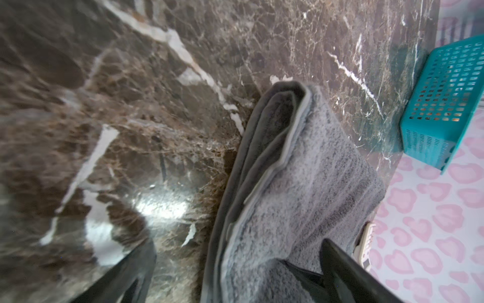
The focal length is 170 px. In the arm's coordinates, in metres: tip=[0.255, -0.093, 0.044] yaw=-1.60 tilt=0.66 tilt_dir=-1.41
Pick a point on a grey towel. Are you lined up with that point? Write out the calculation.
Grey towel: at (288, 157)
Where the gripper would land if lowered vertically: (201, 211)
Error right in the picture ≈ 0.044 m
Error up in the picture ≈ 0.040 m
Picture right, in the arm's axes = (cos(yaw), sin(yaw)) = (cos(-1.60), sin(-1.60)) = (-0.029, -1.000)
Picture up, in the arm's axes = (-sin(yaw), cos(yaw)) = (1.000, -0.029)
Move = error right · picture right + error up · picture up = 0.044 · (-0.029, -1.000) + 0.040 · (1.000, -0.029) = (0.039, -0.045) m
New position = tip + move = (0.255, -0.093) + (0.039, -0.045) = (0.294, -0.138) m
Distance to move = √(0.039² + (-0.045)²) = 0.060 m
Lined up (within 0.02 m)? 0.060 ≥ 0.02, so no
